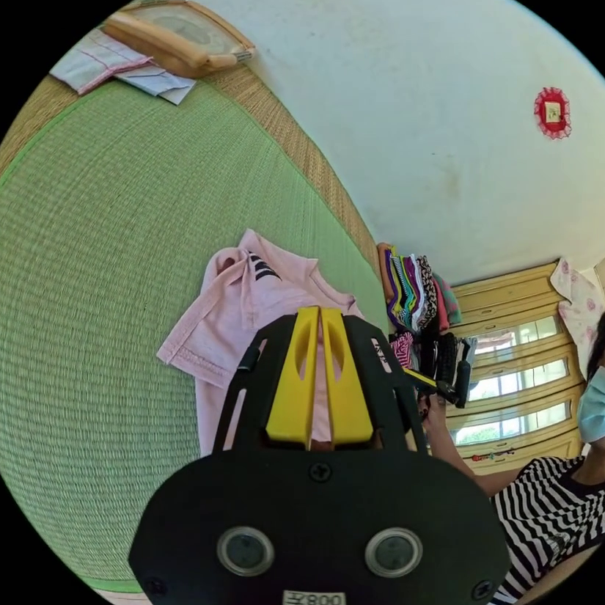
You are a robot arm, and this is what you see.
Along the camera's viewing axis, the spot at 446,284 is 1.4 m out.
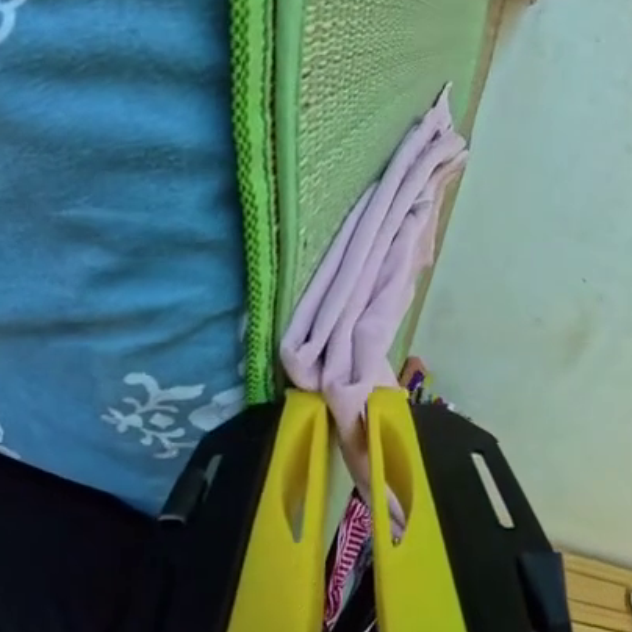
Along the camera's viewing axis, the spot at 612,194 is 1.0 m out.
